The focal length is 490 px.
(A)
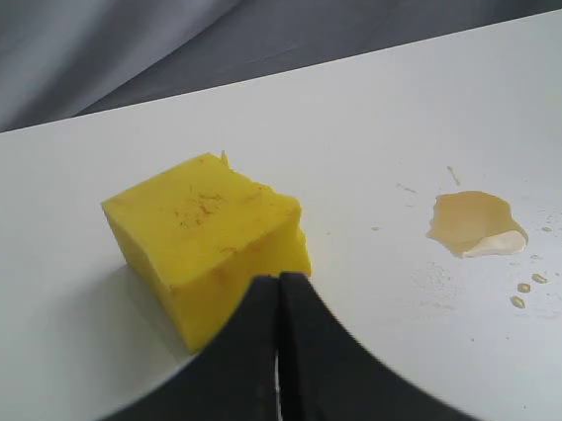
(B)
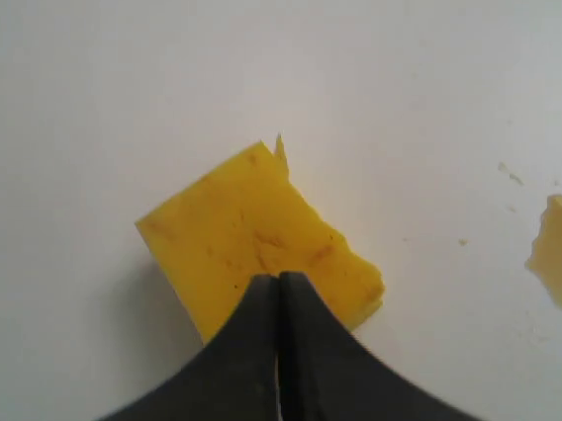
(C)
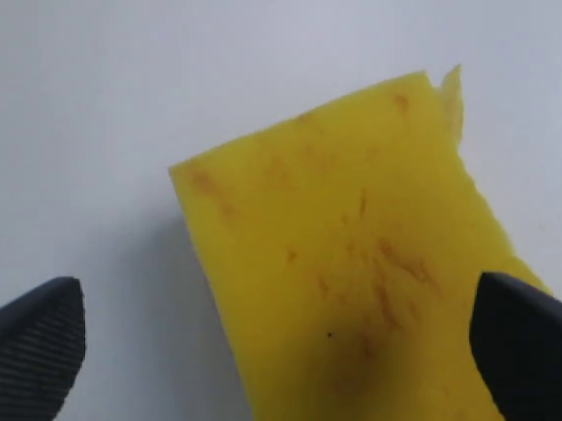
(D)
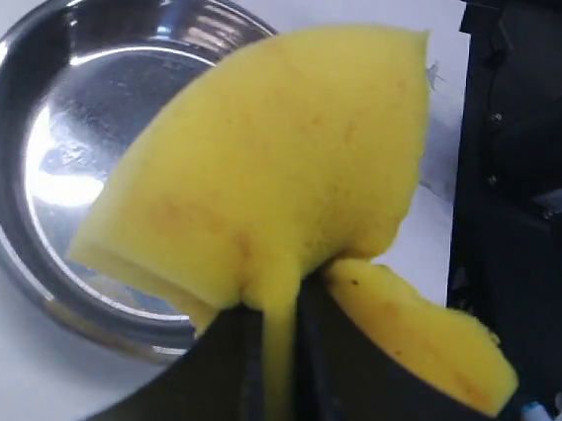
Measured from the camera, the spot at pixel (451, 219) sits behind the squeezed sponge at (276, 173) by 13.0 inches.
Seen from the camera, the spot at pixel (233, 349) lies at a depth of 3.2 inches.
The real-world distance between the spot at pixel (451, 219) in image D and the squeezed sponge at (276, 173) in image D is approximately 14.2 inches.
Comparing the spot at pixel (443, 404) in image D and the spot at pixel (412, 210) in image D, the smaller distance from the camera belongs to the spot at pixel (443, 404) in image D.
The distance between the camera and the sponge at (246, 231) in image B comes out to 11.2 inches.
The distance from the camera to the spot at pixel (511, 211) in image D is 18.3 inches.
